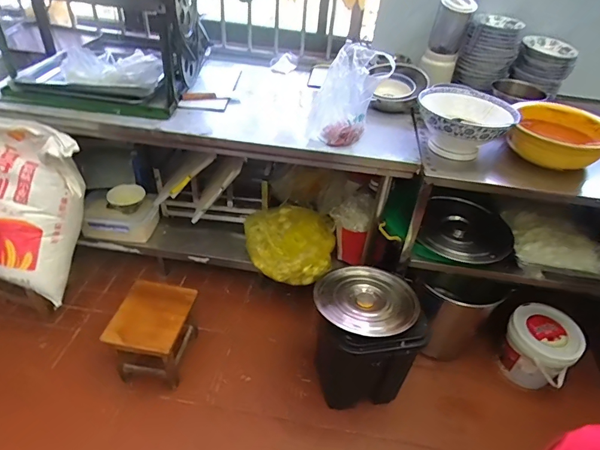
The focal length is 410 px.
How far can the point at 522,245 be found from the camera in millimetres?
1367

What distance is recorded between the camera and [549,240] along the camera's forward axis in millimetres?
1352

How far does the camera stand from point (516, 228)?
1394 mm

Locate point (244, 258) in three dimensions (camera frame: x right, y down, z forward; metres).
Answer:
(-0.234, 0.144, 1.723)

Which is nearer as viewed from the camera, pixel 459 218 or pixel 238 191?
pixel 459 218

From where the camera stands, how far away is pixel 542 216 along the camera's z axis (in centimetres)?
138.5

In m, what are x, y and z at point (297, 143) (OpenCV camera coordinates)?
(-0.012, -0.315, 1.574)

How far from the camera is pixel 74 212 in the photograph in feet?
4.568

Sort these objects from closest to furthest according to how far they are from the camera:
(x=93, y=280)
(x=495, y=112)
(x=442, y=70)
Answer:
(x=495, y=112), (x=442, y=70), (x=93, y=280)

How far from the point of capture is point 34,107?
1285 mm

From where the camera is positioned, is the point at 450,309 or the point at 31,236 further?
the point at 450,309

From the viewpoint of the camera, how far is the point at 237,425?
1.286 m

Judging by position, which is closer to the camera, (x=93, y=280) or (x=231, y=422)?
(x=231, y=422)

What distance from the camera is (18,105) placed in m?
1.292

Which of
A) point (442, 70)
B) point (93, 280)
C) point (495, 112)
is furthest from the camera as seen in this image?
point (93, 280)

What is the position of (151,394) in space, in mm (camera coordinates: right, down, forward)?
(-506, 576, 1382)

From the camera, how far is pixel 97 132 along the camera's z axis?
1306mm

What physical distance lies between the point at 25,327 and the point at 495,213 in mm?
1759

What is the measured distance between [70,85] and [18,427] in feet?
3.549

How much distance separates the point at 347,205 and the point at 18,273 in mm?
1143

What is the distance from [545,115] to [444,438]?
1.114 metres

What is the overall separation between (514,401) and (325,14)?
158.5 cm

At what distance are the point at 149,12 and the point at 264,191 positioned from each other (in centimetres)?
87.4
